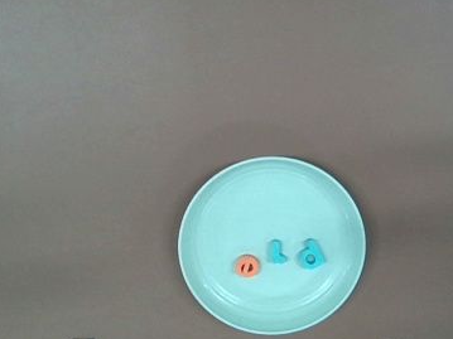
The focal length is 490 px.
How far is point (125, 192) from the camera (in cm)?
52.8
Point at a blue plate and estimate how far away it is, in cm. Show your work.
Pixel: (278, 211)
Opposite edges: (207, 310), (336, 181)
Apparent span = √((336 - 207)² + (310 - 181)²) = 182 px
Real span ≈ 20.0 cm
Depth = focal length × real span / apparent span = 490 × 20.0 / 182 = 53.8 cm
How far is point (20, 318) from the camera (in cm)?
55.6
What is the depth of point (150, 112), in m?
0.511
